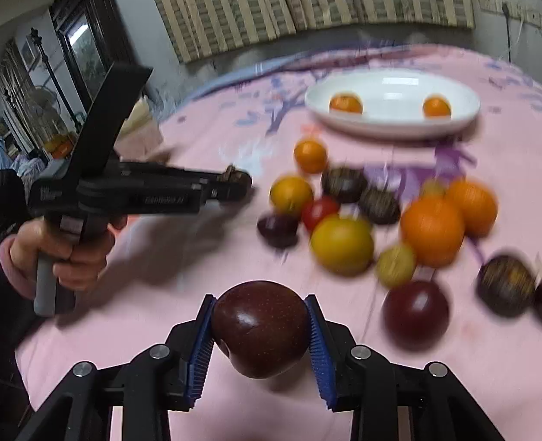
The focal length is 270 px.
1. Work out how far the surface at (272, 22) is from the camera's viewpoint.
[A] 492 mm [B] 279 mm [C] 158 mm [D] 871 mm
D
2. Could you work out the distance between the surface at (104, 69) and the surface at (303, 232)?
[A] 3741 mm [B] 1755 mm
B
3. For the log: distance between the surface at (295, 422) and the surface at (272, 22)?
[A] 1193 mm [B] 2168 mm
A
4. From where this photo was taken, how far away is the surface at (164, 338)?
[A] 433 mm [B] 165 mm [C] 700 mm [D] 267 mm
B
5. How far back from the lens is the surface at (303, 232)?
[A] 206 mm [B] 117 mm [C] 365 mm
A
